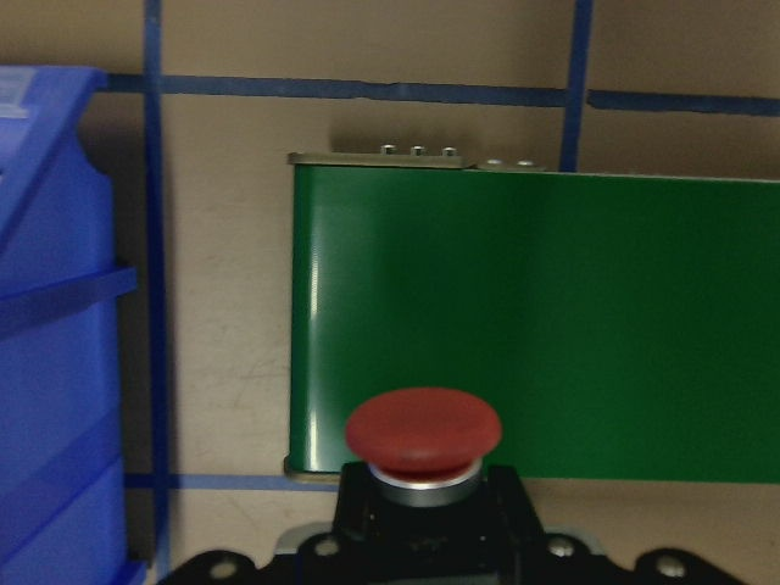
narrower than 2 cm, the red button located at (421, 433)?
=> no
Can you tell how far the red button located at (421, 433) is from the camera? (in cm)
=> Estimated at 14.2 cm.
